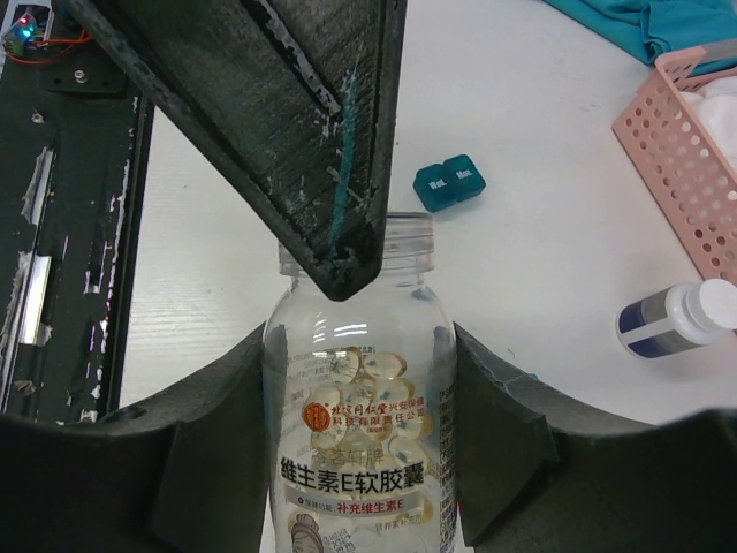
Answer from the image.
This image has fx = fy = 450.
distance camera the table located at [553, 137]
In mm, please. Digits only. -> 469
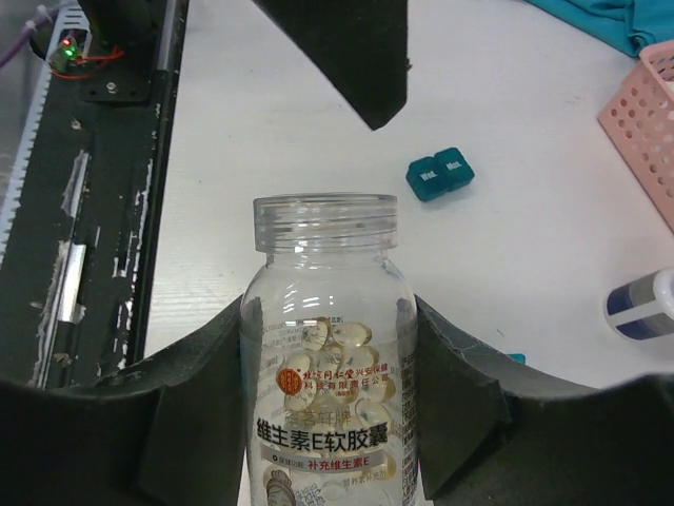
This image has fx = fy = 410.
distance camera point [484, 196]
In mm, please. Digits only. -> 415
